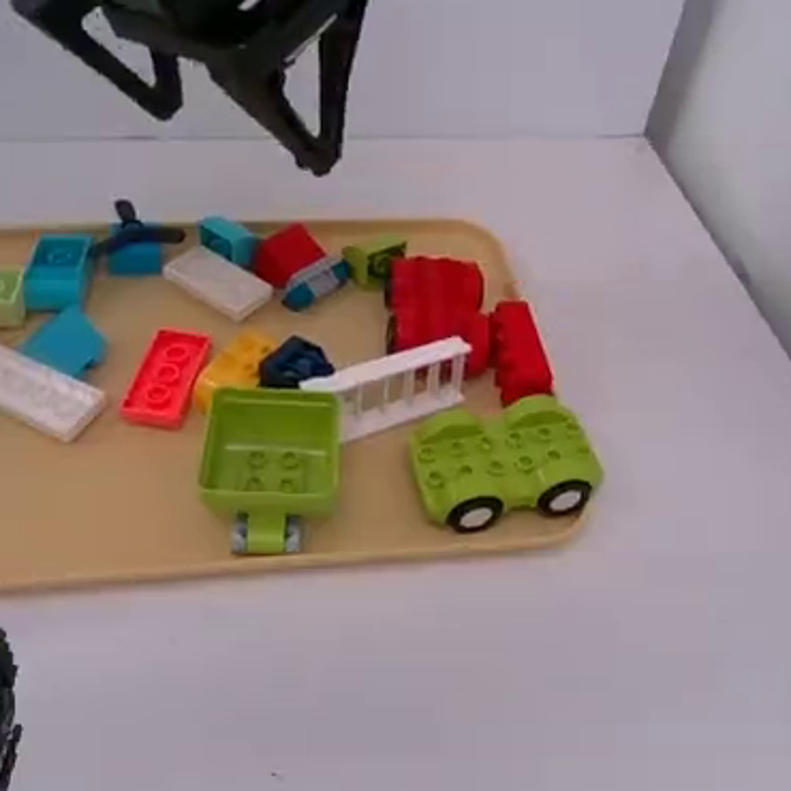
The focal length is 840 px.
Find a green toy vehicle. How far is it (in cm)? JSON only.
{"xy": [529, 456], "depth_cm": 43.3}
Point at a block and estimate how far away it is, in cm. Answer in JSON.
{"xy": [202, 272], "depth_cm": 53.0}
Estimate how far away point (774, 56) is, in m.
0.59
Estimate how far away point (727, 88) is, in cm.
65.1
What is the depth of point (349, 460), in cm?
45.2
